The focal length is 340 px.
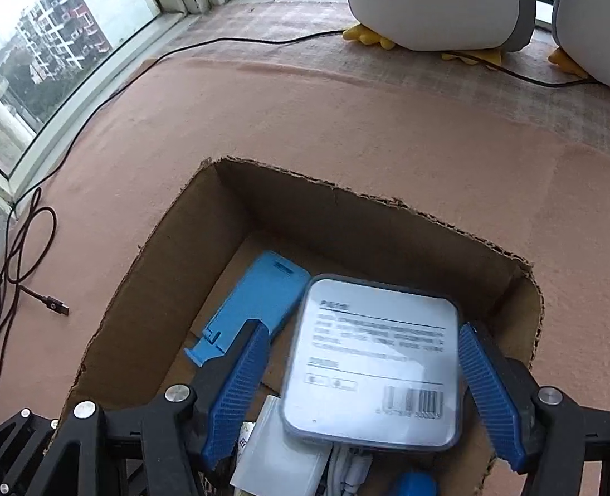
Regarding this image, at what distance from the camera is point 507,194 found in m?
0.19

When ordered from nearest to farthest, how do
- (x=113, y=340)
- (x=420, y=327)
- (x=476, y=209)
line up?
(x=420, y=327) → (x=113, y=340) → (x=476, y=209)

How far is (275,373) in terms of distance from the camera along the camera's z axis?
6.86 inches

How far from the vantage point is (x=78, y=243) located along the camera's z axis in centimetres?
27.7

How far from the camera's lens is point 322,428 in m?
0.12

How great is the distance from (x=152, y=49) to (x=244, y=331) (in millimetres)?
498

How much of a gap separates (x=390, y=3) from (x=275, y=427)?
0.31 m

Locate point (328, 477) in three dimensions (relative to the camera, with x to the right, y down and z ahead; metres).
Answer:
(0.006, 0.101, 0.127)

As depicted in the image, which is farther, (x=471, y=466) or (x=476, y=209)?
(x=476, y=209)

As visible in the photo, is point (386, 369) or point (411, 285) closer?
point (386, 369)

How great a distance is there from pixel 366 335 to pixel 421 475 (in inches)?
2.53

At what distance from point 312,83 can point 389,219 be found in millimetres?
198

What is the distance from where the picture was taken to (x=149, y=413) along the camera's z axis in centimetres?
7.4

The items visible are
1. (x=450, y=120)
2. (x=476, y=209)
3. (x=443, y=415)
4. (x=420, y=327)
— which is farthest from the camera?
(x=450, y=120)

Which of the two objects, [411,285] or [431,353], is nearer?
[431,353]

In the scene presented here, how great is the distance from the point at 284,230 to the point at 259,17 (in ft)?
1.15

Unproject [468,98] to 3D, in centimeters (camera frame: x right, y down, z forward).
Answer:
(12.6, -11.9, 23.1)

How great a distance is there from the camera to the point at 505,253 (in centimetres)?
10.8

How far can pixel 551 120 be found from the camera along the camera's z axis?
0.663 feet

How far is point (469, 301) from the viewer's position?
14.7 cm

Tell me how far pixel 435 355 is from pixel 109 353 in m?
0.16

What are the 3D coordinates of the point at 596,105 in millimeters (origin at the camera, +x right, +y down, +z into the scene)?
(246, -124, 197)

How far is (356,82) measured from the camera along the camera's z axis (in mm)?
266
